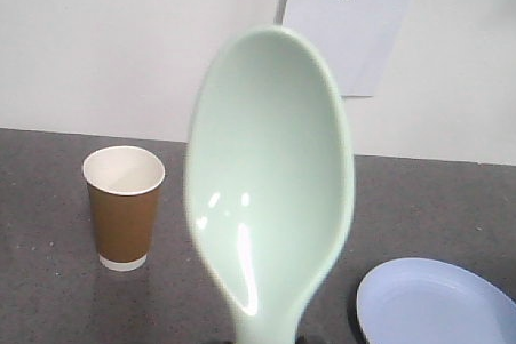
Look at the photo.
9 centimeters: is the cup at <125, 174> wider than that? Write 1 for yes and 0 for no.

0

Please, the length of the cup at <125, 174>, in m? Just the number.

0.146

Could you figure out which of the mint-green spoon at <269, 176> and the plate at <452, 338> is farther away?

plate

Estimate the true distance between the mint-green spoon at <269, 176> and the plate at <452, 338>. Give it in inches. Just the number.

23.7

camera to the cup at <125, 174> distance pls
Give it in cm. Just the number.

66.2

